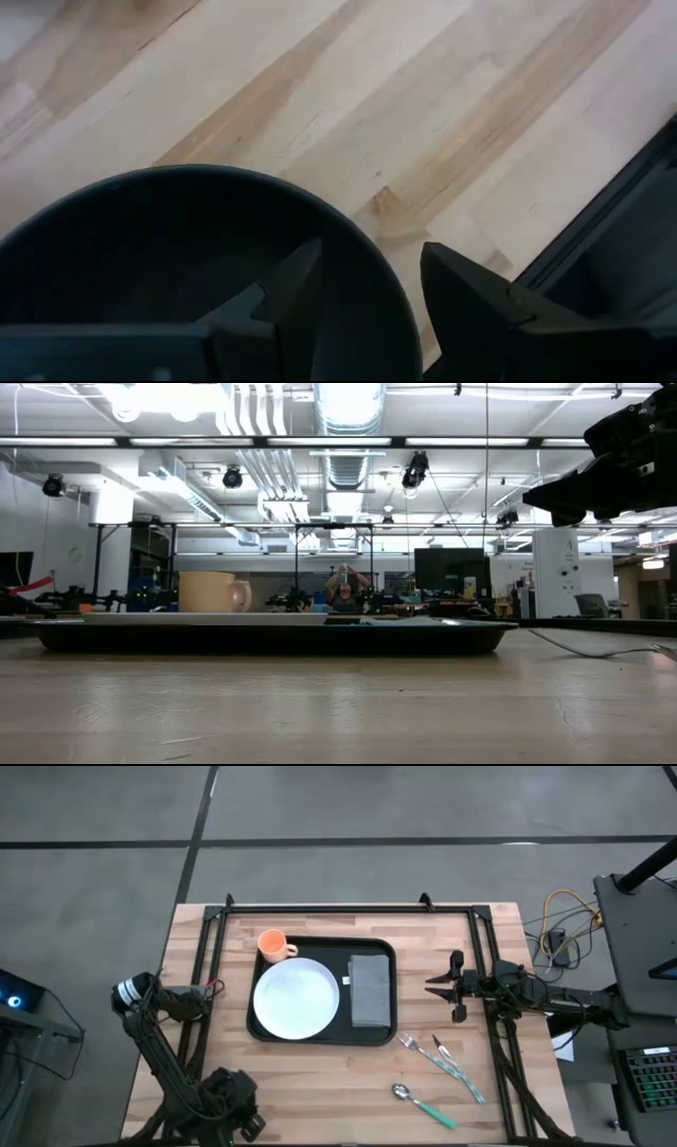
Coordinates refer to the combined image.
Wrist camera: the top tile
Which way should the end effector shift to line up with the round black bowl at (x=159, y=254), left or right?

Left!

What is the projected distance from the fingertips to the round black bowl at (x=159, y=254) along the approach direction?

Something like 4.4cm.

